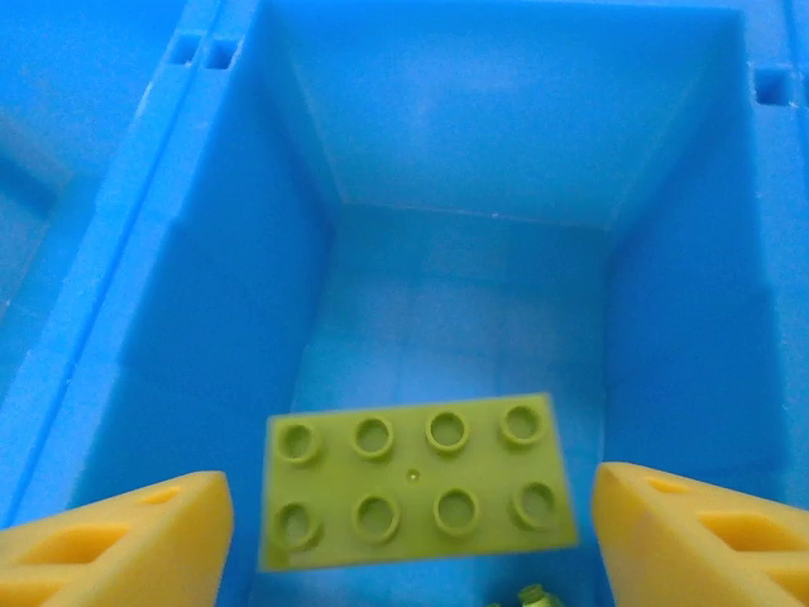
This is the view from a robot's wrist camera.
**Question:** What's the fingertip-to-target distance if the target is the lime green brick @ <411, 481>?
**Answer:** roughly 4 millimeters

